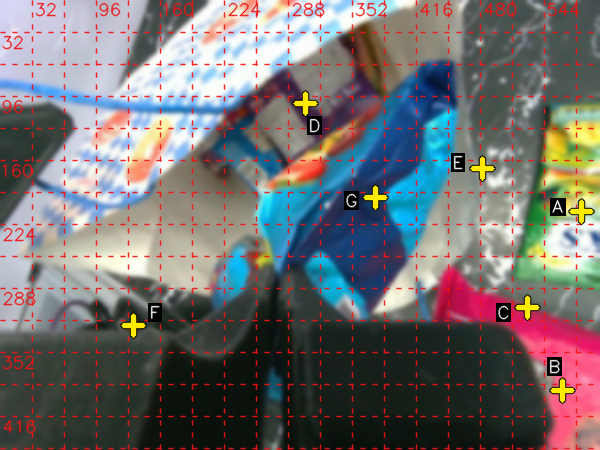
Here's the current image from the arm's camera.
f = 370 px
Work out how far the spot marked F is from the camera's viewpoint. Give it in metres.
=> 0.538
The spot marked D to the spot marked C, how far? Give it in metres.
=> 0.291
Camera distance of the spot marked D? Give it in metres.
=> 0.385
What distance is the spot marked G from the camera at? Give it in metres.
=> 0.151
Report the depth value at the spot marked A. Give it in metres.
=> 0.322
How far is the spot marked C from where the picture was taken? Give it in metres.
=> 0.335
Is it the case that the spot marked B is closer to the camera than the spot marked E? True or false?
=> True.
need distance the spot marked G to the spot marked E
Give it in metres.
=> 0.275
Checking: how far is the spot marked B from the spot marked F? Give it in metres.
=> 0.518
